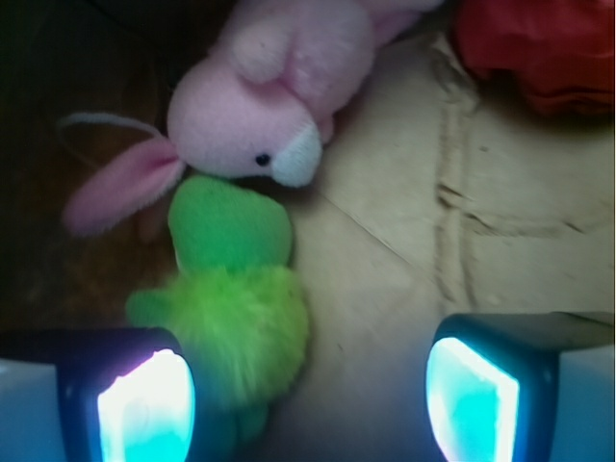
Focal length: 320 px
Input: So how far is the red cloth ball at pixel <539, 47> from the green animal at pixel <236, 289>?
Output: 0.09 m.
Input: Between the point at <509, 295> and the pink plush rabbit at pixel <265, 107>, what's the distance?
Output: 0.08 m.
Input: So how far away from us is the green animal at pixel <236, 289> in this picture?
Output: 0.08 m.
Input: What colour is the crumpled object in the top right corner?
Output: The crumpled object is red.
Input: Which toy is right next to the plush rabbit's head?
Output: the green plush toy
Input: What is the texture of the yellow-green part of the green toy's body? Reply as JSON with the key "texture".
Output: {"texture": "fluffy"}
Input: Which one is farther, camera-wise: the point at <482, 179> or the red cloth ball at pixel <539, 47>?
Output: The point at <482, 179>.
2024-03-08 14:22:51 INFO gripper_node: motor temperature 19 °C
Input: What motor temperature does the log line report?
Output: 19 °C
